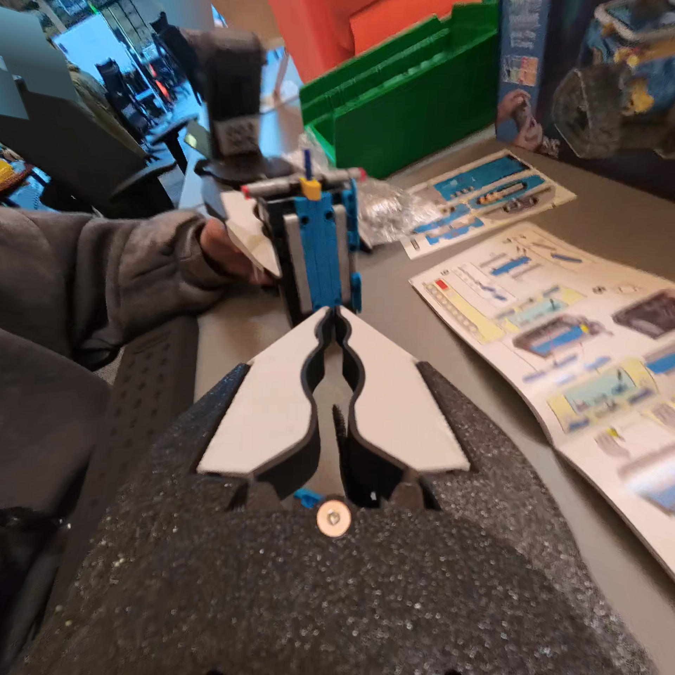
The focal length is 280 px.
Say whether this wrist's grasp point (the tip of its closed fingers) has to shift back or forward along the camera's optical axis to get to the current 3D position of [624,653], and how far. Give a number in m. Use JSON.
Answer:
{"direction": "back", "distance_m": 0.112}

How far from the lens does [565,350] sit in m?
0.183

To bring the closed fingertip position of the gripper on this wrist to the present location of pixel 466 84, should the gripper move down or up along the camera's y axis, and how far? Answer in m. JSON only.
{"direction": "up", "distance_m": 0.299}

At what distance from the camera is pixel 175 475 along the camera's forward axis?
0.205 ft

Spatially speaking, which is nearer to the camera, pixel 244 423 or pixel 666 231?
pixel 244 423

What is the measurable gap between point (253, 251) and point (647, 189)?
345mm

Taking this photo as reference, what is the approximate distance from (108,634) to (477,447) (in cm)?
7.3

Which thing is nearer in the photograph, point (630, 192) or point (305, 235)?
point (305, 235)

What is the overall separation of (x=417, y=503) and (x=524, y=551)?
0.019m

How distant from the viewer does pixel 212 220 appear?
0.263 metres

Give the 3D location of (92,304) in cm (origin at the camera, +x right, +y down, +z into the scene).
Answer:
(-32.1, -4.4, 37.2)

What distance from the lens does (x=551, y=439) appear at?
0.169 meters

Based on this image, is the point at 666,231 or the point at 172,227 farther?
the point at 172,227

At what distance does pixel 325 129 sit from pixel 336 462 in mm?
553

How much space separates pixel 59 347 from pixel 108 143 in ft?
3.797

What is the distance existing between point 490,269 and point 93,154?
1.360 metres

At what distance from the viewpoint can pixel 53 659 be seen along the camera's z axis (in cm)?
4.0

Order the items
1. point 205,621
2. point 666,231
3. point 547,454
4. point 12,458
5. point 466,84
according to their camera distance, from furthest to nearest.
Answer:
point 466,84
point 12,458
point 666,231
point 547,454
point 205,621

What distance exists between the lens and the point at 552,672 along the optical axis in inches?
1.43

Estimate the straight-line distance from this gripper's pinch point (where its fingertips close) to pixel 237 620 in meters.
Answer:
0.126

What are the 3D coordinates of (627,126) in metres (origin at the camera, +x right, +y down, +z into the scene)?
(0.246, -0.179, 0.240)

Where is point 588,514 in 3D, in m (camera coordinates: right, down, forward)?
(0.134, 0.095, 0.151)

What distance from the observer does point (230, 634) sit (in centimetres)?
3.9

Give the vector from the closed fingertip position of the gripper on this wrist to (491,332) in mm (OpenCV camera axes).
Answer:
(118, 12, 63)

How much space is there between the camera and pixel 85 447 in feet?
0.975

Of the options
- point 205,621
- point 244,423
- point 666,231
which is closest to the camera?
point 205,621

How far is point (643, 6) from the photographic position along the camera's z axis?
0.196 metres
